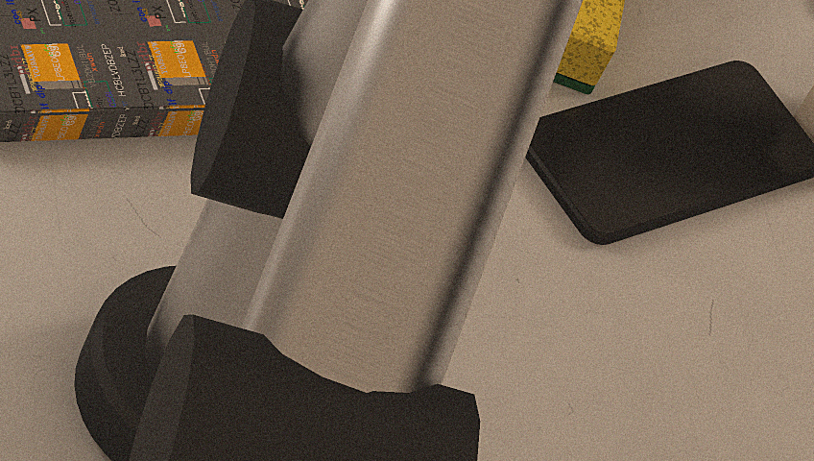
The camera depth at the surface at column 201, row 381 is 3.3 ft.
The estimated depth of the surface at column 628, row 210 from the camera is 5.5 ft.
From the viewpoint of this photo, the phone at column 669, row 152 is 5.6 ft away.
